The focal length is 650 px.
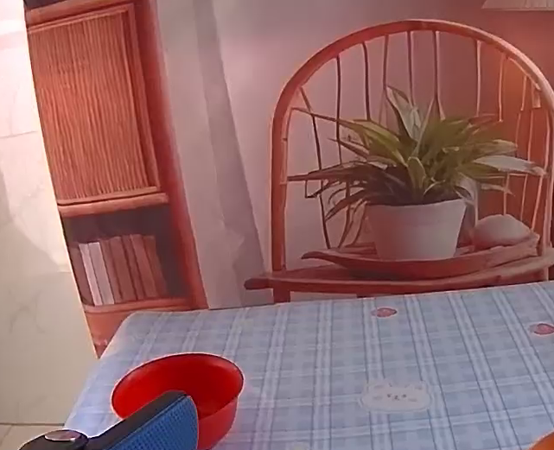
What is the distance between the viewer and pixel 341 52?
0.832m

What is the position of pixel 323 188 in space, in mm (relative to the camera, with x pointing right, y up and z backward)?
(65, 51, -902)

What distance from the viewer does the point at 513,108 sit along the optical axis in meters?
0.836

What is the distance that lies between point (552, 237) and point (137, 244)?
61.9 centimetres

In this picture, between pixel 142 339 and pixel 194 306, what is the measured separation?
0.725 ft

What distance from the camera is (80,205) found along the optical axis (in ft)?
3.078

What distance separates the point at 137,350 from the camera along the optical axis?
728 millimetres

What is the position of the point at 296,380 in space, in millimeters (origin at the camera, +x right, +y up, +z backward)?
(18, -154, -630)

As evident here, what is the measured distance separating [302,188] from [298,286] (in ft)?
0.494

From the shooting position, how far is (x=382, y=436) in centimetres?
52.7

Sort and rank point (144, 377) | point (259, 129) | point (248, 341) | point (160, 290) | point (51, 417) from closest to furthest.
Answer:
1. point (144, 377)
2. point (248, 341)
3. point (259, 129)
4. point (160, 290)
5. point (51, 417)

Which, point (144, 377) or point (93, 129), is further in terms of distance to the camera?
point (93, 129)

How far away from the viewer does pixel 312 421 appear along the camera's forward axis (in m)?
0.561

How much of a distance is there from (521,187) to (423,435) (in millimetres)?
486

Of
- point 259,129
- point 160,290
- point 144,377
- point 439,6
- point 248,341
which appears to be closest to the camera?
point 144,377

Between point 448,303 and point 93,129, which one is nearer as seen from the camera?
point 448,303

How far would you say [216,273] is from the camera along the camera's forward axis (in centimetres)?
95.8

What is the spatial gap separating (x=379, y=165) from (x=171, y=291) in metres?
0.363

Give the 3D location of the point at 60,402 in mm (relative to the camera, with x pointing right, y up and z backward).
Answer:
(-532, -414, -1456)

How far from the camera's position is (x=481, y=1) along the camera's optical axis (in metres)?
0.787

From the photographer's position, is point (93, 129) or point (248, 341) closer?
point (248, 341)

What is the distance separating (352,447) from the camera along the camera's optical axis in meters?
0.518

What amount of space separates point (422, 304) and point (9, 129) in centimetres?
92.7
